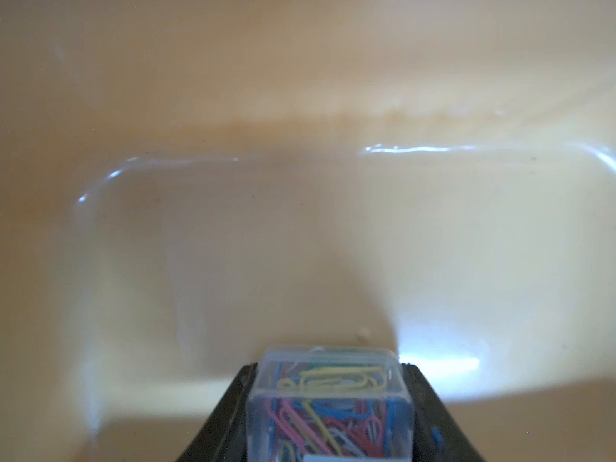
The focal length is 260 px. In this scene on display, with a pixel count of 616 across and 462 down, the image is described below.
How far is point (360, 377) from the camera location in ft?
0.257

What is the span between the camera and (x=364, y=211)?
9.4 cm

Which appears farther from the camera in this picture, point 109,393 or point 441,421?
point 109,393

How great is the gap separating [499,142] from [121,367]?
0.162 metres

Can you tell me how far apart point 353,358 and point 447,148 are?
0.251 feet

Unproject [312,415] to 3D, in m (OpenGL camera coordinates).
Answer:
(0.001, -0.047, -0.070)

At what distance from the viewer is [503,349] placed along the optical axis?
0.098 m

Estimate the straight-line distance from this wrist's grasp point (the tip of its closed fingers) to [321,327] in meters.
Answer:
0.016

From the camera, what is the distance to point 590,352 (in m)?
0.095

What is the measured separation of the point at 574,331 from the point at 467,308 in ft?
0.145

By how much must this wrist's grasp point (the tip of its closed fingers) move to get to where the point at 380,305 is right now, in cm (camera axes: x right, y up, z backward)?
(2.1, 2.3, -0.4)

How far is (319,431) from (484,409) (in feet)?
0.257

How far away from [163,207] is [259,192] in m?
0.035

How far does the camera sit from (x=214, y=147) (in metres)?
0.094

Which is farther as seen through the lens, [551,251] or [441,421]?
[551,251]

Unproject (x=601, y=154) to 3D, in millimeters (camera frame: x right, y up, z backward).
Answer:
(104, 25, -83)

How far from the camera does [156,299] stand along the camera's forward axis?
0.102 m

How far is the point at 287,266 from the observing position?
9.9 centimetres

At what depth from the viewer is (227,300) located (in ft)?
0.332

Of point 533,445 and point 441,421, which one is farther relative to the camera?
point 533,445

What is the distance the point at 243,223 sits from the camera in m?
0.097

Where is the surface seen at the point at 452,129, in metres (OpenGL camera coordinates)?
(0.051, 0.033, -0.087)

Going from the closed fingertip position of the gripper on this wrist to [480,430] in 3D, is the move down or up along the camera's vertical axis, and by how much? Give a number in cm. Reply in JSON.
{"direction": "down", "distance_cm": 2.7}

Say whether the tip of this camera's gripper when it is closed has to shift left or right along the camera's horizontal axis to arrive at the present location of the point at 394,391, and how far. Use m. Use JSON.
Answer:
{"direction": "right", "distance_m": 0.018}

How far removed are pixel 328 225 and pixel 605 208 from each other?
0.336 feet
